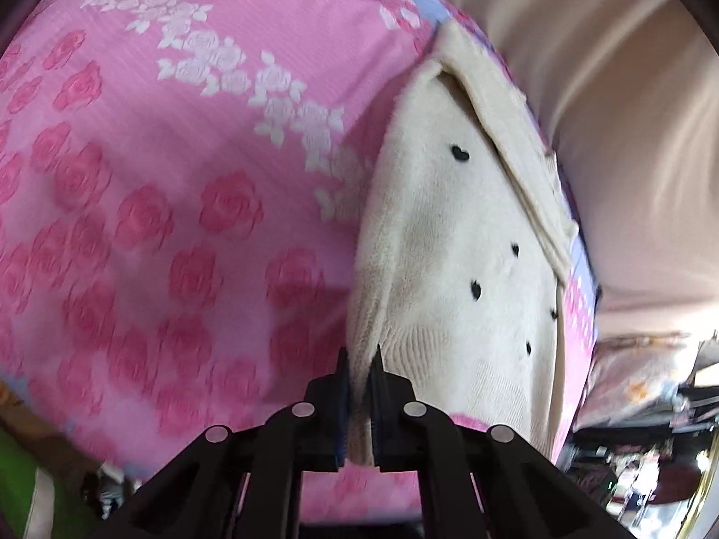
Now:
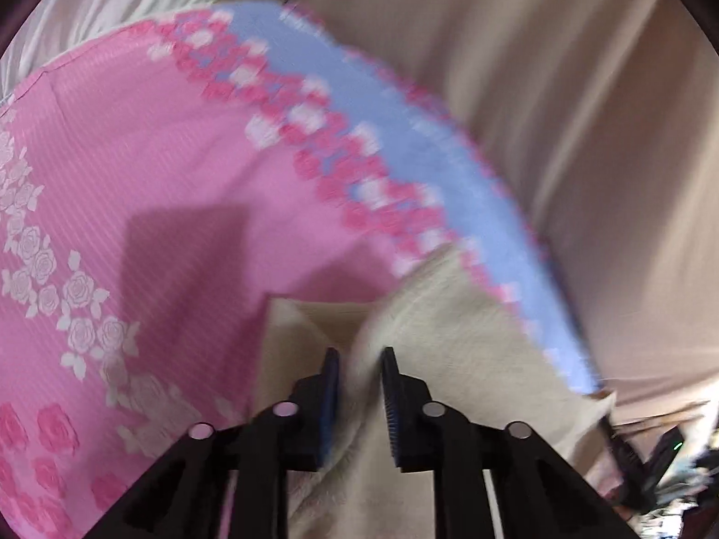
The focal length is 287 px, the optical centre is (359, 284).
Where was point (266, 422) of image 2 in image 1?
on the gripper
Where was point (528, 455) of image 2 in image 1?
on the gripper
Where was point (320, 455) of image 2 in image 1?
on the gripper
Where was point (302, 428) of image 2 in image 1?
on the gripper
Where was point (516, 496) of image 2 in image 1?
on the gripper
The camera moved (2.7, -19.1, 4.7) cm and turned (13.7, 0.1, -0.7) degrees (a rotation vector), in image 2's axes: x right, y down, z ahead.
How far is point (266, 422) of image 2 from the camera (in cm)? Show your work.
In image 1: it moves with the camera, so can't triangulate
Depth by eye ≈ 6.9 cm
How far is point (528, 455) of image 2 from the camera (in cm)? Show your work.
In image 1: it moves with the camera, so can't triangulate
Depth by eye ≈ 5.5 cm
